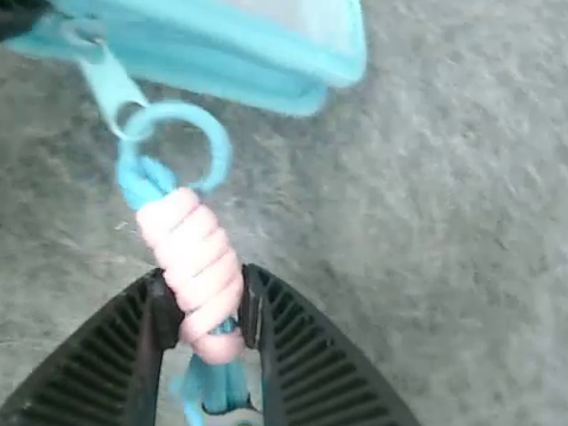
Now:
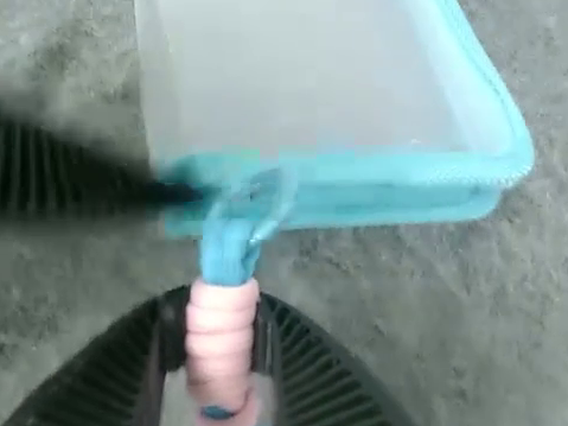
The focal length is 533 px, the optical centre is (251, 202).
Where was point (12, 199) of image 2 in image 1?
on the gripper
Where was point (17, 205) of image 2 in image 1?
on the gripper
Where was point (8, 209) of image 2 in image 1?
on the gripper
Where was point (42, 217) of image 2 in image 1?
on the gripper
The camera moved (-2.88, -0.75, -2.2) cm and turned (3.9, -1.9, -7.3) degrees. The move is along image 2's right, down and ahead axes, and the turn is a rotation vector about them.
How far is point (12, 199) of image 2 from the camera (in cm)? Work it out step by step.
Same point in image 1: it moves with the camera, so can't triangulate
Depth by eye ≈ 9.8 cm
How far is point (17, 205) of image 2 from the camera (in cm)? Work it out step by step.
Same point in image 1: it moves with the camera, so can't triangulate
Depth by eye ≈ 9.8 cm
